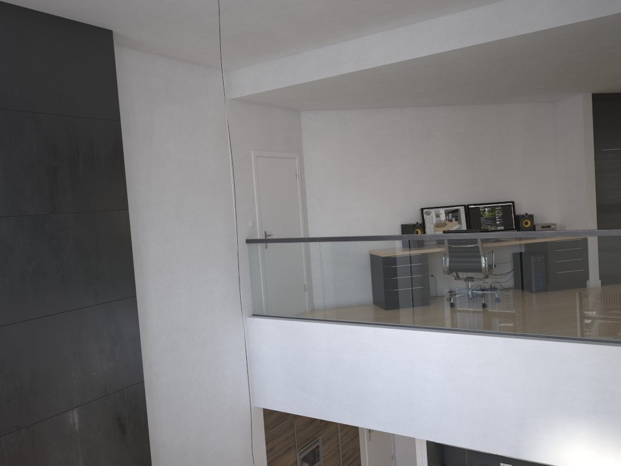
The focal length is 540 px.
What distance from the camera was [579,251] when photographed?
433 cm

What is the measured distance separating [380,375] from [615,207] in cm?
460

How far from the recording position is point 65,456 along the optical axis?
13.1 ft

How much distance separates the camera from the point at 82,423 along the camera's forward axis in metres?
4.11

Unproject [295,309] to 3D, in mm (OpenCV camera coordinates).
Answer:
(-171, 843, 5958)

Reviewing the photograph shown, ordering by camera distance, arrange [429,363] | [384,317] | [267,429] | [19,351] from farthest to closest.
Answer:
[267,429]
[384,317]
[429,363]
[19,351]

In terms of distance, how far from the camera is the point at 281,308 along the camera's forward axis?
239 inches

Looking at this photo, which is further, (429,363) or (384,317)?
(384,317)

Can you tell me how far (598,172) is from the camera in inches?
295

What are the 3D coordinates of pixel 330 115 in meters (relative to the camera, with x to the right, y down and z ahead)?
(0.27, -1.60, 7.32)

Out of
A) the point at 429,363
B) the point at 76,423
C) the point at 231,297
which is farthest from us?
the point at 231,297

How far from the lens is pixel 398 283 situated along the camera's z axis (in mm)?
5240

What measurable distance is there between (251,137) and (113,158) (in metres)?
2.23

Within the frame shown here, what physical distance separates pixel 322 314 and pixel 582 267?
2.58 meters

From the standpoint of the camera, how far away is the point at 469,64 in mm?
5213

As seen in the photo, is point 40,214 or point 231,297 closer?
point 40,214

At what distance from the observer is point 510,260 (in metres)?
4.63

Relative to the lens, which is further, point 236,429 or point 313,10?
point 236,429

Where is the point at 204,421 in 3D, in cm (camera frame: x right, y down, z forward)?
(-110, 197, 562)

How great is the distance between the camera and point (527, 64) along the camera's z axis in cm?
539

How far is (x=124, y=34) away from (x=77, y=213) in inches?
62.9

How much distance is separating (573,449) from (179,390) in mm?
3581

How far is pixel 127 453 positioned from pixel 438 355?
2.83m
